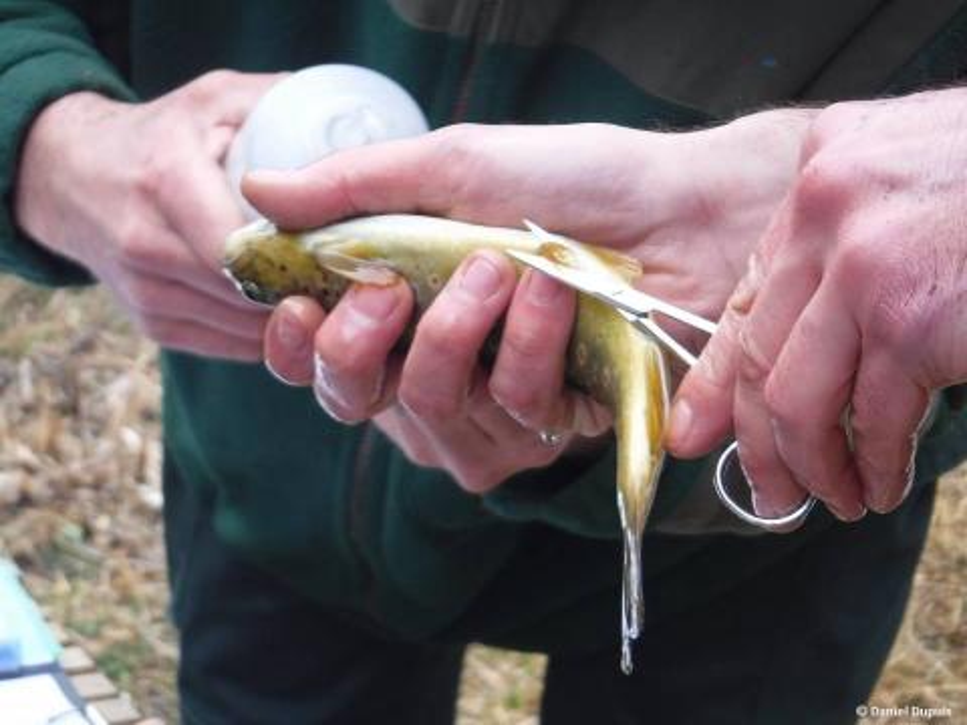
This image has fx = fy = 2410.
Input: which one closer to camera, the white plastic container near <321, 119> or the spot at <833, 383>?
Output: spot at <833, 383>
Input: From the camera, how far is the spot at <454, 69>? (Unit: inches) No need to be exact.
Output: 32
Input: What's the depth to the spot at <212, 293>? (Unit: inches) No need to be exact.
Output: 32
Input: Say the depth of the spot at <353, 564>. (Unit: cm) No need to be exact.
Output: 92
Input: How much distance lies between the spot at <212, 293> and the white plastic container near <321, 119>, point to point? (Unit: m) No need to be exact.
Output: 0.09
